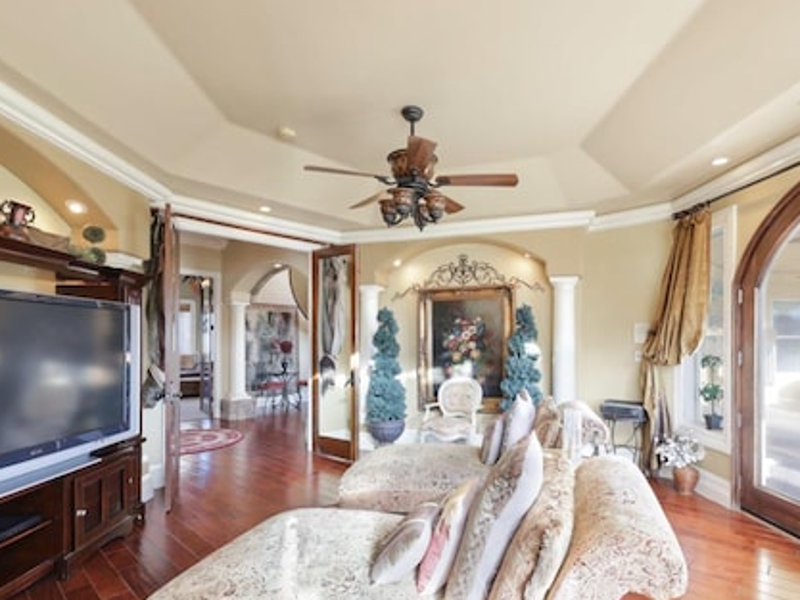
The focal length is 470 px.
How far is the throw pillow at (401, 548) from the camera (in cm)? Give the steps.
Endpoints: (432, 502), (379, 585)
Real size ≈ 39.0 cm
Size in pixels = √((432 - 379)² + (585 - 502)²) = 98 px
Depth = focal length · real size / size in pixels = 470 · 39.0 / 98 = 187.0 cm
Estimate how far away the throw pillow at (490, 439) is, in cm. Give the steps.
Endpoints: (499, 415), (487, 465)
Real size ≈ 36.0 cm
Size in pixels = √((499 - 487)² + (465 - 415)²) = 51 px
Depth = focal length · real size / size in pixels = 470 · 36.0 / 51 = 331.8 cm
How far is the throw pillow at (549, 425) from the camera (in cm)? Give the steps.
Endpoints: (548, 396), (548, 448)
Real size ≈ 32.0 cm
Size in pixels = 448 - 396 = 52 px
Depth = focal length · real size / size in pixels = 470 · 32.0 / 52 = 289.2 cm
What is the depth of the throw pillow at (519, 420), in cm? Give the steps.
Endpoints: (522, 390), (517, 443)
Real size ≈ 36.0 cm
Size in pixels = √((522 - 517)² + (443 - 390)²) = 53 px
Depth = focal length · real size / size in pixels = 470 · 36.0 / 53 = 319.2 cm
